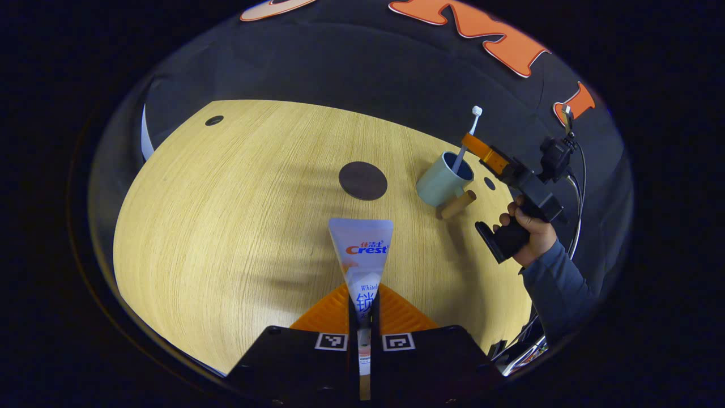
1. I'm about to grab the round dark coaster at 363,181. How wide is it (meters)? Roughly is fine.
Approximately 0.10 m
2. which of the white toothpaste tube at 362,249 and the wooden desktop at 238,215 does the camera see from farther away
The wooden desktop
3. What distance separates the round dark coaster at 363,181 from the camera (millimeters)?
Approximately 344 mm
